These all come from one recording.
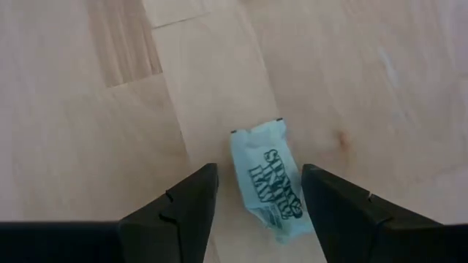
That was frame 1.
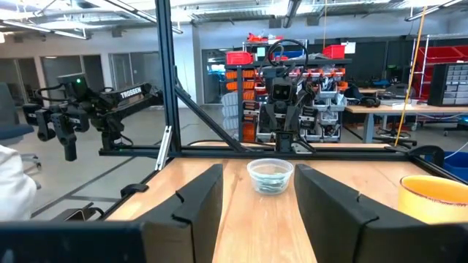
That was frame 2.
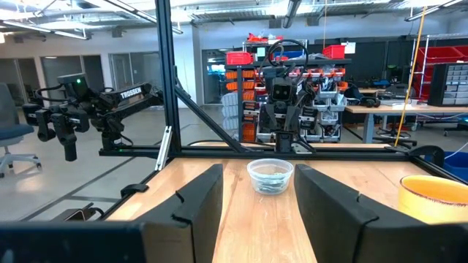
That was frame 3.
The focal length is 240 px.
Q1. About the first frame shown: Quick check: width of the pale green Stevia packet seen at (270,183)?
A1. 2.7cm

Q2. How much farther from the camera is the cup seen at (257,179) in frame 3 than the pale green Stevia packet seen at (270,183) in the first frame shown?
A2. 40.0cm

